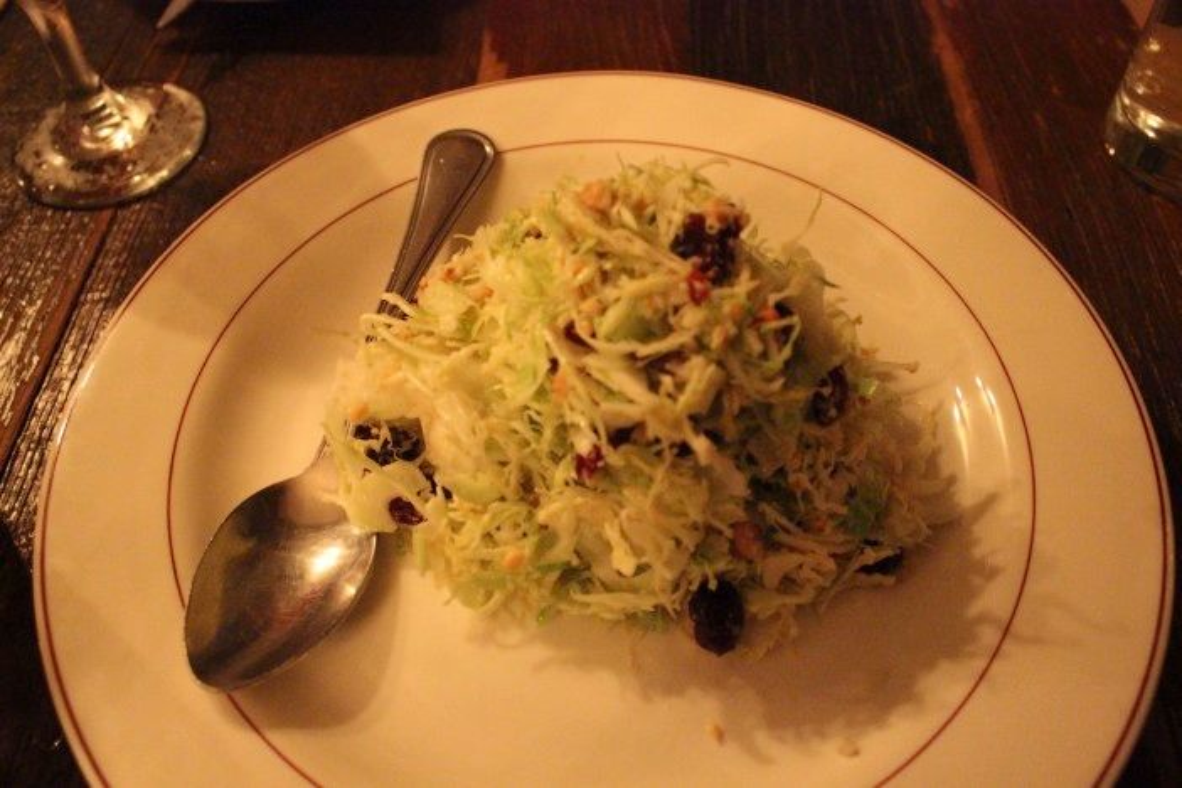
lens-to-wine glass base distance: 43.9 cm
the silver spoon depth from viewpoint: 31.9 cm
the dried cranberry located at (716, 617) camera distance: 29.5 cm
3D dist the dried cranberry located at (716, 617) to the wine glass base located at (111, 147): 28.6 cm
the surface at (275, 635) depth estimate: 29.7 cm
the surface at (817, 458) range from camera: 29.9 cm
lens-to-surface at (962, 234) distance: 34.9 cm
estimated 3D distance, the surface at (642, 194) to the silver spoon located at (297, 519): 12.3 cm
